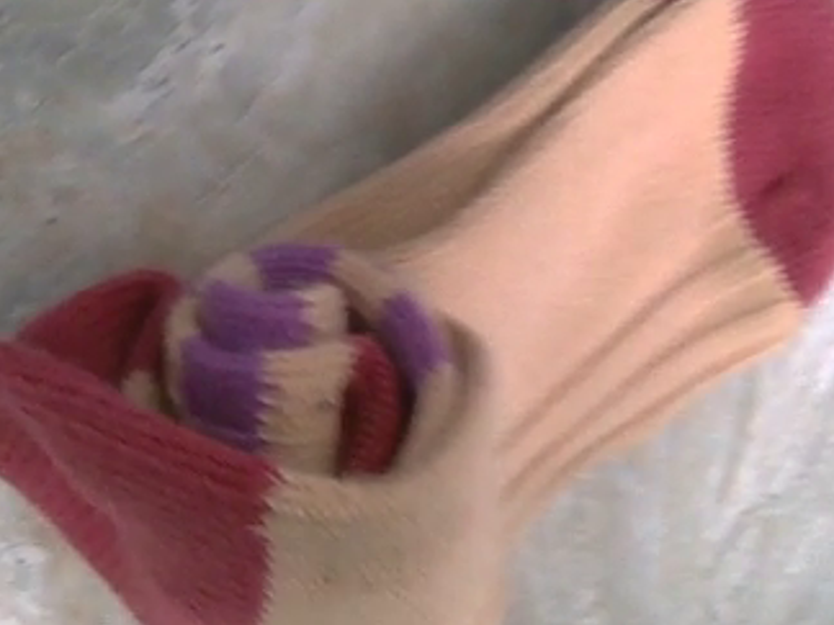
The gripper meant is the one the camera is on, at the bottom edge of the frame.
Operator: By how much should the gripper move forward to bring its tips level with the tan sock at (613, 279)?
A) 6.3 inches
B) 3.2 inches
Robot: B)
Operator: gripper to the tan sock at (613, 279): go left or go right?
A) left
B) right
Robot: B)
